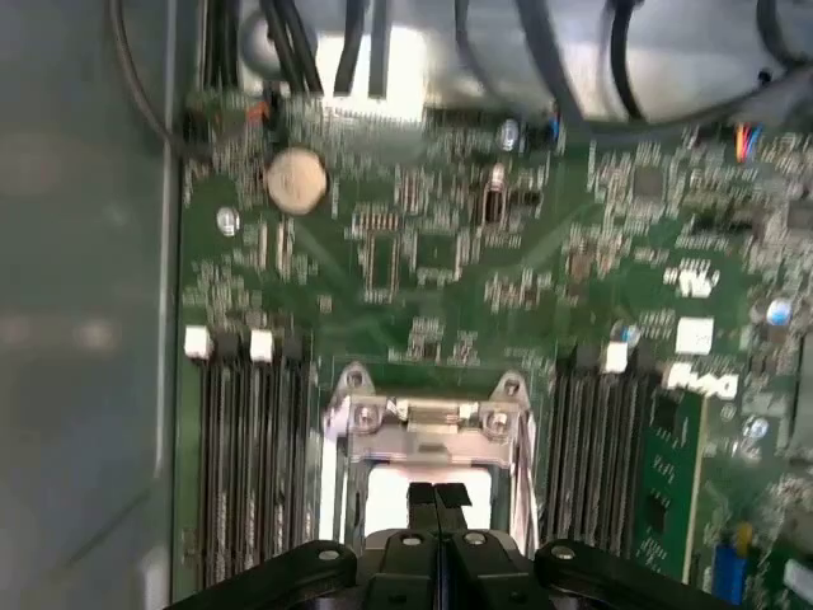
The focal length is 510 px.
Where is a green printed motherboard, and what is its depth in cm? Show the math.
Pixel: (438, 253)
Endpoints: (181, 347), (804, 357)
Size in pixels = √((804 − 181)² + (357 − 347)²) = 623 px
True size ≈ 22.3 cm
Distance from the camera = focal length × true size / size in pixels = 510 × 22.3 / 623 = 18.3 cm
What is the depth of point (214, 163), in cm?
17.4
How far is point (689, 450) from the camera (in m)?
0.158
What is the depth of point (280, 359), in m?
0.170
